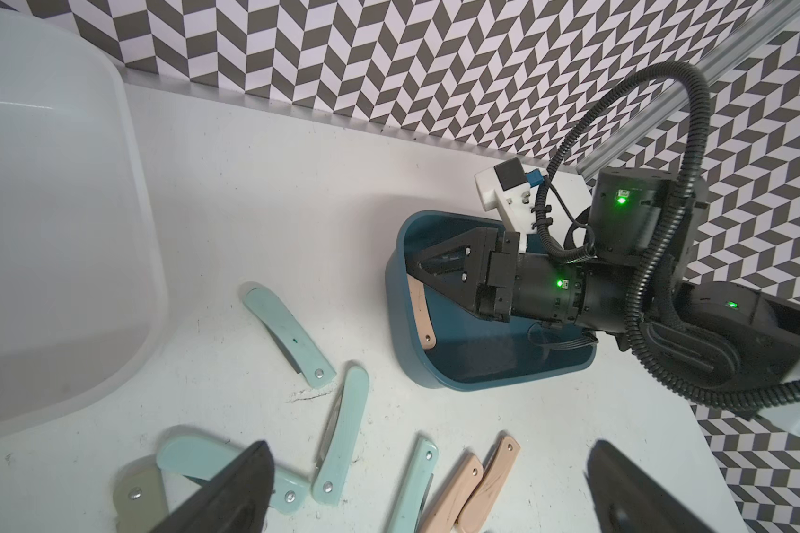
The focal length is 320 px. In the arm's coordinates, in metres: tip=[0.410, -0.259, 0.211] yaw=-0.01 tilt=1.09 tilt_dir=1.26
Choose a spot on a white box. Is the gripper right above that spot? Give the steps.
White box: pixel (58, 186)
Going straight down, the gripper lands at: (294, 464)
Offset right in the picture ≈ -0.198 m
Offset up in the picture ≈ 0.163 m
Picture right, in the arm's axes = (cos(yaw), sin(yaw)) = (cos(-0.01), sin(-0.01)) = (1.000, -0.010)
Picture up, in the arm's axes = (-sin(yaw), cos(yaw)) = (0.010, 1.000)
Move = offset right × picture right + offset up × picture up = -0.198 × (1.000, -0.010) + 0.163 × (0.010, 1.000) = (-0.196, 0.165) m
Goal = tip + move = (0.410, -0.259) + (-0.196, 0.165) = (0.214, -0.094) m
Distance to move = √((-0.196)² + 0.165²) = 0.256 m
Lined up (within 0.02 m)? 0.256 ≥ 0.02, so no
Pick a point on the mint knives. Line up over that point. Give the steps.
Mint knives: pixel (285, 334)
Going straight down, the gripper lands at: (294, 464)
Offset right in the picture ≈ -0.025 m
Offset up in the picture ≈ 0.087 m
Picture right, in the arm's axes = (cos(yaw), sin(yaw)) = (cos(-0.01), sin(-0.01)) = (1.000, -0.010)
Picture up, in the arm's axes = (-sin(yaw), cos(yaw)) = (0.010, 1.000)
Move = offset right × picture right + offset up × picture up = -0.025 × (1.000, -0.010) + 0.087 × (0.010, 1.000) = (-0.024, 0.087) m
Goal = tip + move = (0.410, -0.259) + (-0.024, 0.087) = (0.386, -0.172) m
Distance to move = √((-0.024)² + 0.087²) = 0.090 m
Lined up to begin with (within 0.02 m)? 0.090 ≥ 0.02, so no
